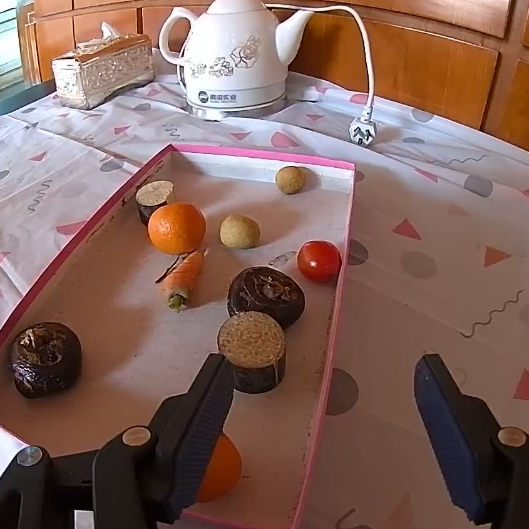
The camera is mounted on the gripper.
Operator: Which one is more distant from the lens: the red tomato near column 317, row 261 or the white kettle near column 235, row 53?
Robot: white kettle
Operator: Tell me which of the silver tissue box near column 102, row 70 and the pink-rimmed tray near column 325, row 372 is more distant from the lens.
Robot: silver tissue box
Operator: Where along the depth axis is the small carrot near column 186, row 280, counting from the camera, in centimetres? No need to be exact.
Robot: 22
